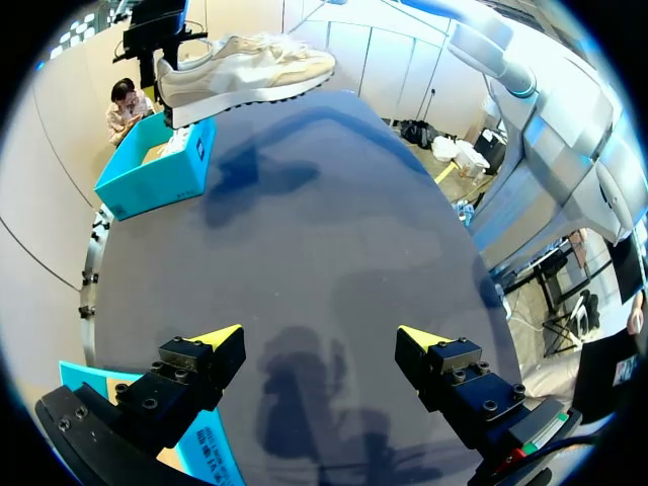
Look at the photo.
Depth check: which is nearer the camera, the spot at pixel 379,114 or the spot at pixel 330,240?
The spot at pixel 330,240
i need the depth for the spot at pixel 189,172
39.4cm
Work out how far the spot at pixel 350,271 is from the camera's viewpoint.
39.3cm
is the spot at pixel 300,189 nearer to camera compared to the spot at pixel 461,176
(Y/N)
Y
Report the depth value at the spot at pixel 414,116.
203.3cm
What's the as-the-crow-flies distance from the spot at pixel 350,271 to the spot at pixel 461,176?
231.4cm
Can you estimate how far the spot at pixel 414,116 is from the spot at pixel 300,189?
240.5cm
